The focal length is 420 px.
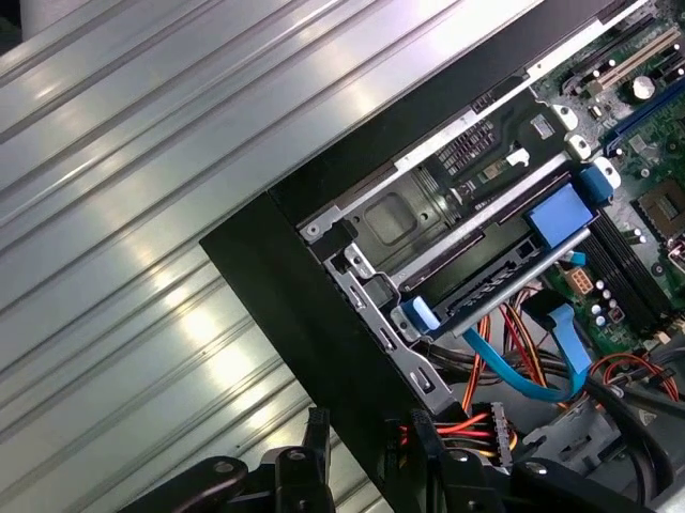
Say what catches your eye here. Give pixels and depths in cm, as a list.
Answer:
- disk (487,268): 20.0 cm

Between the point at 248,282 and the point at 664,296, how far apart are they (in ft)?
1.12

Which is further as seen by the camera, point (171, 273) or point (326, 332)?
point (171, 273)

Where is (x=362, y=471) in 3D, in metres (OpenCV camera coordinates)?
(0.016, 0.170, 0.342)

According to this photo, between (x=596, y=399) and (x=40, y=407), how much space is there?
1.371 feet

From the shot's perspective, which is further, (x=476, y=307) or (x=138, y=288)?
(x=138, y=288)

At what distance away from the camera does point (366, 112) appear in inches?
14.22

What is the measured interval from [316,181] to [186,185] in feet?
0.69

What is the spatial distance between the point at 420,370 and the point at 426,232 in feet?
0.62

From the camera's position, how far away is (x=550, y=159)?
0.20 metres

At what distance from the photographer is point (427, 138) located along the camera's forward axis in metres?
0.18

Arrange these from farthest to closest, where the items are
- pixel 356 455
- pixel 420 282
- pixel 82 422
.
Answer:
pixel 82 422 > pixel 420 282 > pixel 356 455

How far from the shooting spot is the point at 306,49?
36.1 cm

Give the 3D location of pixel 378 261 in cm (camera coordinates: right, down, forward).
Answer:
(2.9, -0.1, 34.8)

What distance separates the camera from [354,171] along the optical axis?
0.18 m

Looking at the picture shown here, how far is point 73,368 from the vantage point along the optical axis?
333 mm

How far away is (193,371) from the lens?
0.34 meters

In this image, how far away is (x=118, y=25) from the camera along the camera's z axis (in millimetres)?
349
